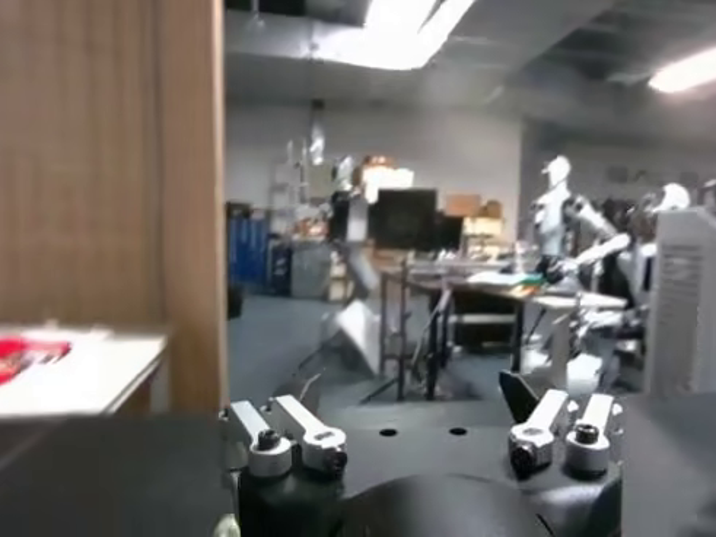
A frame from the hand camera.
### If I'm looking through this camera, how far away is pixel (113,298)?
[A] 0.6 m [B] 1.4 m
B

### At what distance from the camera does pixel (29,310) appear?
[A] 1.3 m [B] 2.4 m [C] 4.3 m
A

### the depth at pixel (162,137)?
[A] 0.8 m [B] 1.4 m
B

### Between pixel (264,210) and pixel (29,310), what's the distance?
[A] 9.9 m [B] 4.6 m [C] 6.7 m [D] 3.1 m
C

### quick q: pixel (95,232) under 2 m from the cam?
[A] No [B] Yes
B

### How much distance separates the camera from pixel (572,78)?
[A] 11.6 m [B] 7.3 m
B

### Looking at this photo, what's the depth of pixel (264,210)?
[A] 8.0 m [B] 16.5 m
A

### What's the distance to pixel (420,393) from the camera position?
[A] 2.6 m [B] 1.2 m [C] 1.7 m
A

